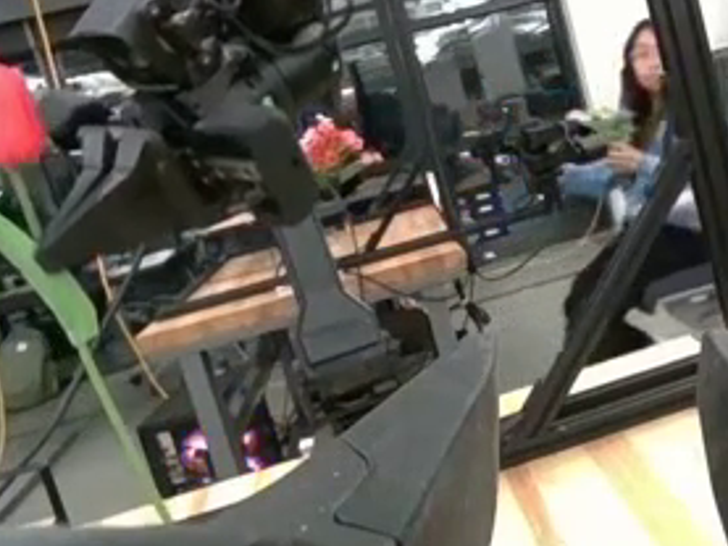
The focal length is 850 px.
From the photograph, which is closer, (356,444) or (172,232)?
(356,444)

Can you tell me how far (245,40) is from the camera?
49.1cm

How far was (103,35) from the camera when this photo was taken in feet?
1.44

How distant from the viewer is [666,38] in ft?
2.27

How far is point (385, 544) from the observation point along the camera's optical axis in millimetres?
59

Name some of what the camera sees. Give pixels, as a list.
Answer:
- person (642, 98)

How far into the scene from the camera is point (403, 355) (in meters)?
0.79

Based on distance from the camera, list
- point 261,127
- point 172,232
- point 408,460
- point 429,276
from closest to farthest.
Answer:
point 408,460, point 261,127, point 172,232, point 429,276

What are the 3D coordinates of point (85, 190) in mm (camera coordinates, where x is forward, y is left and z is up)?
(462, 137, 43)

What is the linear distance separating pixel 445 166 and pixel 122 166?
201.3 centimetres

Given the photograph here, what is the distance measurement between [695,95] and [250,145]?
0.45 meters

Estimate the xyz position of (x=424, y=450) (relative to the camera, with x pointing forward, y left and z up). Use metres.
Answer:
(0.074, -0.005, -0.015)

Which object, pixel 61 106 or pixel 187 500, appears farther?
pixel 187 500

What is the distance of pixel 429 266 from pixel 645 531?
143.4 centimetres

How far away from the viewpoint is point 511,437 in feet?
2.50

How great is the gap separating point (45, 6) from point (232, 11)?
440.0cm

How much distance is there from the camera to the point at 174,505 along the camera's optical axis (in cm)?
93.5

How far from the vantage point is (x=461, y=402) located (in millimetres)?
84
